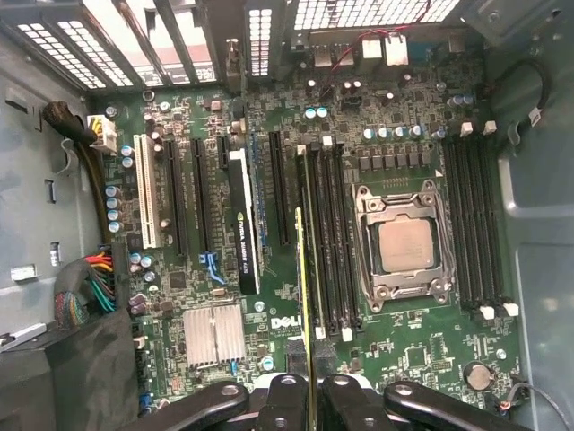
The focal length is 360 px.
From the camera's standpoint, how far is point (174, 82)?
0.896 feet

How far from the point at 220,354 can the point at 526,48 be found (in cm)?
31.7

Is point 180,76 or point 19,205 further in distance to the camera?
point 180,76

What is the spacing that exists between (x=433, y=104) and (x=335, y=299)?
0.181 m

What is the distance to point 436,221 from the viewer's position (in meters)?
0.289

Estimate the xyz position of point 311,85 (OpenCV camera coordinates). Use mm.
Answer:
(21, -107, 280)

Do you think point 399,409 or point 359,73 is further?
point 359,73

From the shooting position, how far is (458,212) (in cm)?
29.5

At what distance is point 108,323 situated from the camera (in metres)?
0.220

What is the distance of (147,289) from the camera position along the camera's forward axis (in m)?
0.276

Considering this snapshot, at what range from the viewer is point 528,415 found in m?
0.292

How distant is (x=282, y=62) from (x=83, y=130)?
0.156 meters

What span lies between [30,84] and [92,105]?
72 mm

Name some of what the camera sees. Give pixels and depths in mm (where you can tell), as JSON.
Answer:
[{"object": "ram", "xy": [304, 279]}, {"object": "CPU socket", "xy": [404, 247], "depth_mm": 284}]

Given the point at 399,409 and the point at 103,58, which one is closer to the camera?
the point at 399,409

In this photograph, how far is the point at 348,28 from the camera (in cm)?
25.7

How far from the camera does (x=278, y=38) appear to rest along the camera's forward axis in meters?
0.224

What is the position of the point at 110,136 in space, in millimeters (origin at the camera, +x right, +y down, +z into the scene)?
(-131, -64, 265)
